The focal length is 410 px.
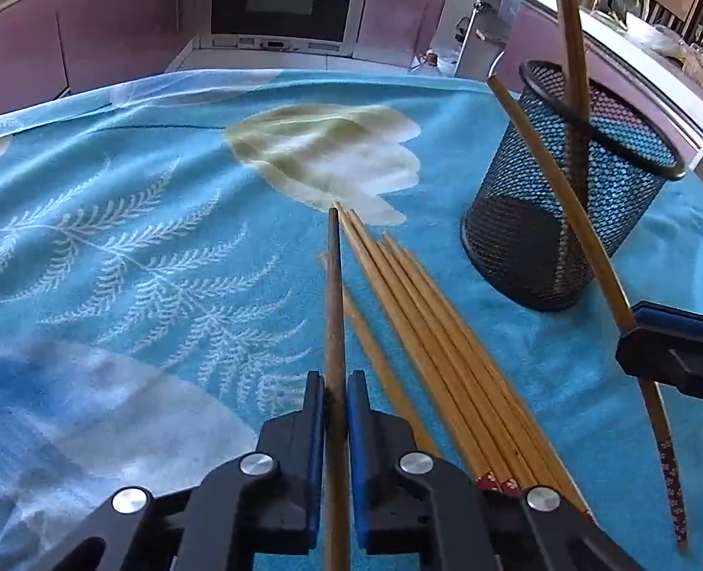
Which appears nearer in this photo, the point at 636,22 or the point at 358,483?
the point at 358,483

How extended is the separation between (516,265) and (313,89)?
0.19 meters

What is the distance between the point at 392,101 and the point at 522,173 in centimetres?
16.2

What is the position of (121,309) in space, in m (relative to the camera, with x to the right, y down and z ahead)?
(-0.094, 0.010, 0.151)

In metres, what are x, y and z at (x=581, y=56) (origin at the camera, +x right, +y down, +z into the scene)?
(0.119, -0.115, 0.161)

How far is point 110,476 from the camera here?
11.1cm

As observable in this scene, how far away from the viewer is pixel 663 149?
0.15 m

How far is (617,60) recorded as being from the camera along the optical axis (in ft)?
2.04

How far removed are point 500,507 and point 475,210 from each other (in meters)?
0.16

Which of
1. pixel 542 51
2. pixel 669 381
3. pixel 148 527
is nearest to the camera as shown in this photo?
pixel 148 527

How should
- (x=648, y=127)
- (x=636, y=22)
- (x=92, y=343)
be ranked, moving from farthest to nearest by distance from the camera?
1. (x=636, y=22)
2. (x=648, y=127)
3. (x=92, y=343)

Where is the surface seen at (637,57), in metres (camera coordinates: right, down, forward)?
(0.553, -0.429, 0.551)

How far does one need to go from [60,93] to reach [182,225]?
986 millimetres

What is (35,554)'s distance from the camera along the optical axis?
84 mm

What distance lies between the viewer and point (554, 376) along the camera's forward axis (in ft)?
0.56

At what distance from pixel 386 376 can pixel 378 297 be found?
0.04m

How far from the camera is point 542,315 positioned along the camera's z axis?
19.2 cm

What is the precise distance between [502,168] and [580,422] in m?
0.12

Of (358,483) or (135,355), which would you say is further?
(135,355)

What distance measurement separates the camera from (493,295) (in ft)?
0.64

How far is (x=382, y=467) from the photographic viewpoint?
82mm

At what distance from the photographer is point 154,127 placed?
228 mm

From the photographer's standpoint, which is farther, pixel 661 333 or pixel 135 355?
pixel 135 355
